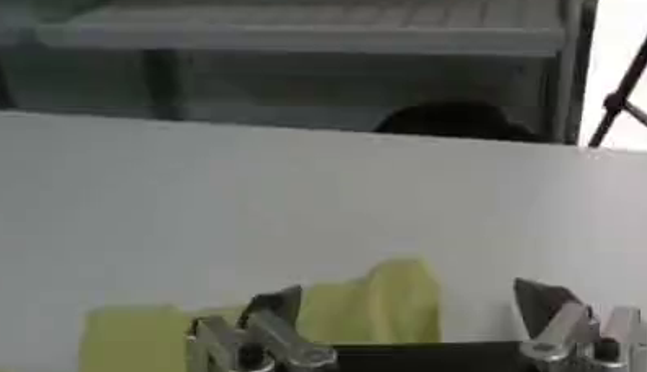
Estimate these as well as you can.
[request] Estimate depth: the point at (193,245). Use centimeters. Tell me briefly.
[reply] Roughly 28.6 centimetres.
[request] Where along the depth axis is the point at (17,149), counting from the camera (centimeters)? Tell me briefly.
[reply] Its depth is about 41.5 centimetres.
[request] Say the depth of the point at (629,54). Use centimeters. Tell me briefly.
[reply] The camera is 106.1 centimetres from the point at (629,54).
[request] Do you think the point at (476,30) or the point at (162,51) is closer to the camera? Tell me briefly.
[reply] The point at (476,30), I think.
[request] Where along the depth axis is the point at (533,203), counting from the camera (centimeters)? Tell me briefly.
[reply] Its depth is about 27.9 centimetres.
[request] How far apart are the point at (631,64) and the point at (162,51) in real space, point to point (centimeters)? Tell me briefly.
[reply] I get 105.7 centimetres.
[request] please estimate depth for the point at (631,64)
Use centimeters. Tell me briefly.
[reply] Its depth is about 100.9 centimetres.
